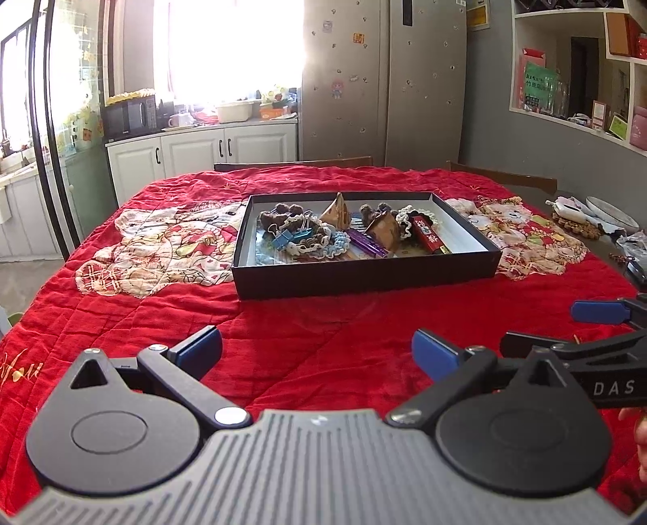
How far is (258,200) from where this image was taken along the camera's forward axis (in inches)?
18.76

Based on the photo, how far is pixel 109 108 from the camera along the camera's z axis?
1.514 metres

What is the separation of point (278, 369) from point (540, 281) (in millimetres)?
356

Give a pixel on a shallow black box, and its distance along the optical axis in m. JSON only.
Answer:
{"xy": [364, 274], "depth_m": 0.312}

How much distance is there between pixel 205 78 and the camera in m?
1.896

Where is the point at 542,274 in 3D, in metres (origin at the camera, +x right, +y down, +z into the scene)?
(0.320, 0.025, 0.348)

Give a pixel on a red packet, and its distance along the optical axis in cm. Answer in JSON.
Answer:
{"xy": [426, 235], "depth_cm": 38.6}

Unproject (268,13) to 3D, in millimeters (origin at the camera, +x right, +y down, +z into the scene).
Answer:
(-387, -1811, 1667)

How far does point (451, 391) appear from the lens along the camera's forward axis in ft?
0.218

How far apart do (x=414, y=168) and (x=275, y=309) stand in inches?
58.87

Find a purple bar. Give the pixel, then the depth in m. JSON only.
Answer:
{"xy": [366, 244], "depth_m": 0.388}

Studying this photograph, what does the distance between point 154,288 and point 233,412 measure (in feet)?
1.048

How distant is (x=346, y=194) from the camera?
0.491 m

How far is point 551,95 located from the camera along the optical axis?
89.3cm

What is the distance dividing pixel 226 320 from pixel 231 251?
135mm

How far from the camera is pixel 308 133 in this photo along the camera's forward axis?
1442 mm

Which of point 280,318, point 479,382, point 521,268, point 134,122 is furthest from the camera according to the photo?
point 134,122

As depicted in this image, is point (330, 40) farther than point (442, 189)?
Yes

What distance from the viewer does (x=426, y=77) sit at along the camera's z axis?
4.357 feet

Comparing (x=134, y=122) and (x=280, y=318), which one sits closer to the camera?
(x=280, y=318)
